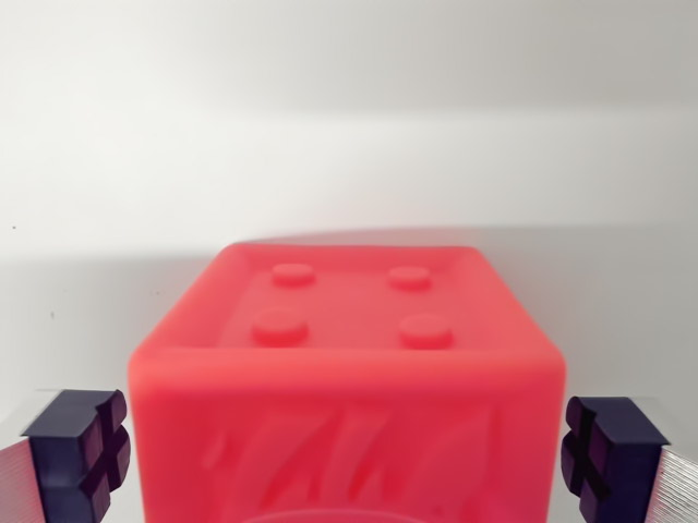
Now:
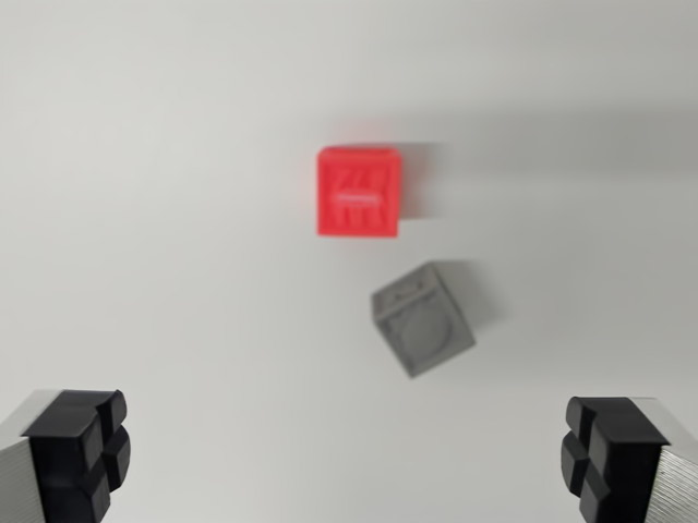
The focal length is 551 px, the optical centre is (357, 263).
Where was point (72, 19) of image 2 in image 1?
out of view
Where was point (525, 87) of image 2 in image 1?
out of view
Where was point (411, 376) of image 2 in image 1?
out of view
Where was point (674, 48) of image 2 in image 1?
out of view
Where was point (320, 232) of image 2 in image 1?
out of view
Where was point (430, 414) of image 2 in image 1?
out of view
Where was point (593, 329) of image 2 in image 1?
out of view
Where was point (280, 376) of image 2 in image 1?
out of view
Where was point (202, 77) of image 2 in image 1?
out of view
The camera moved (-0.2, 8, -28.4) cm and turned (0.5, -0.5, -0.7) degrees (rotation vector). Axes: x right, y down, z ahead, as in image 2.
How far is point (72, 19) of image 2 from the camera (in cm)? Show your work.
In image 1: out of view, so can't triangulate
Depth by eye ≈ 38.0 cm
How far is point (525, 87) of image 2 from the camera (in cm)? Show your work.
In image 1: out of view, so can't triangulate
Depth by eye ≈ 38.7 cm
